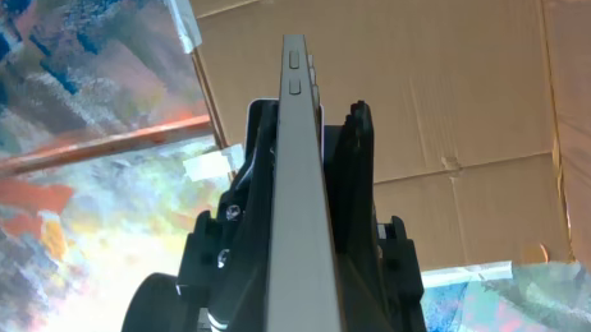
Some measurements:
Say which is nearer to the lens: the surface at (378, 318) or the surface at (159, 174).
the surface at (378, 318)
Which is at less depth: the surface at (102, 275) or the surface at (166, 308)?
the surface at (166, 308)
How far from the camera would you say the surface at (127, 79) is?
803mm
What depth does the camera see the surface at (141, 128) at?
833mm
